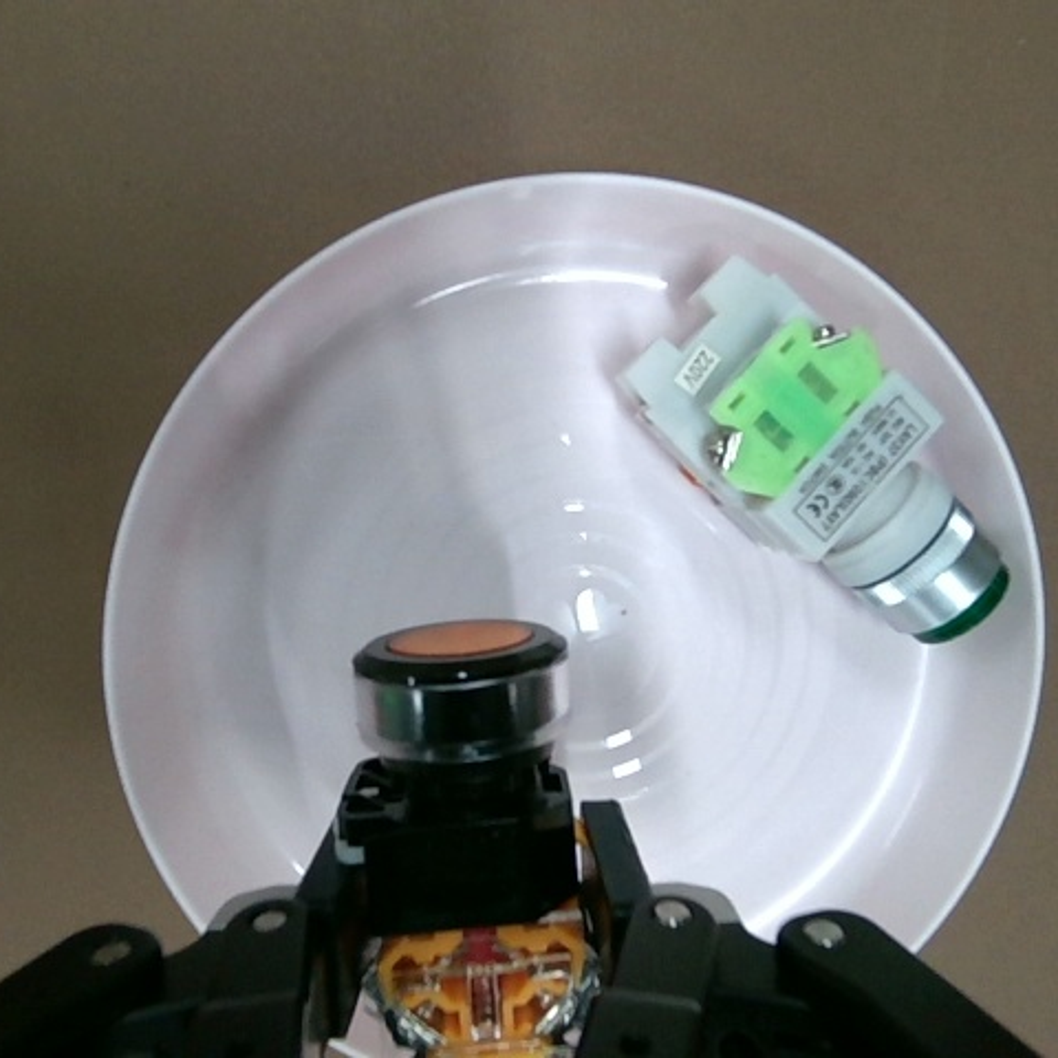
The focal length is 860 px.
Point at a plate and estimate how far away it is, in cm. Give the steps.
Position in the image: (408, 446)
Opposite edges: (118, 541), (1039, 569)
Size in pixels = sqrt((1039 - 118)^2 + (569 - 541)^2) = 921 px
Physical size ≈ 17.8 cm
Depth = focal length * physical size / size in pixels = 860 * 17.8 / 921 = 16.6 cm
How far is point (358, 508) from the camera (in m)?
0.173
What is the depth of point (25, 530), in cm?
17.0
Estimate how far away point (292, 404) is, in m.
0.167
